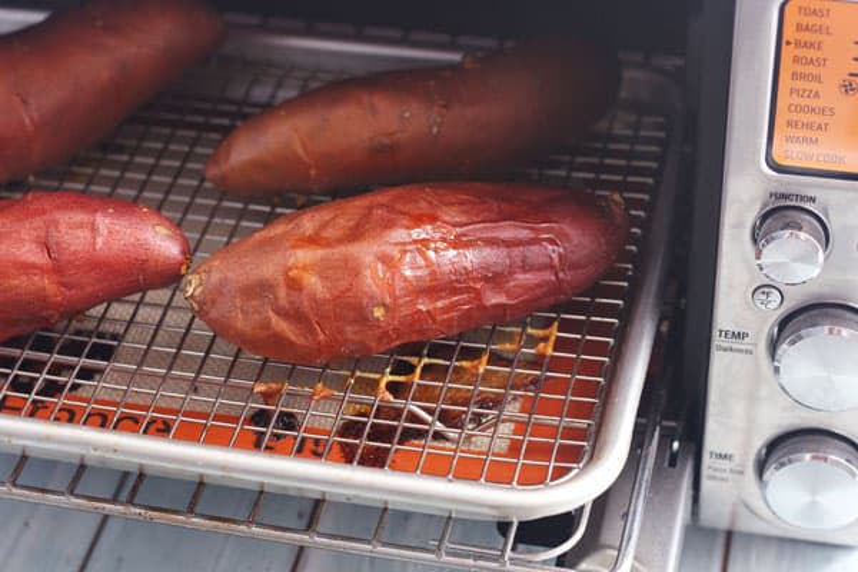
The true width of the sweet potato at (403, 269) is 2 inches.
From the lens, the sweet potato at (403, 269) is about 30 inches away.
Taking its longest dimension, the sweet potato at (403, 269) measures about 7 inches.
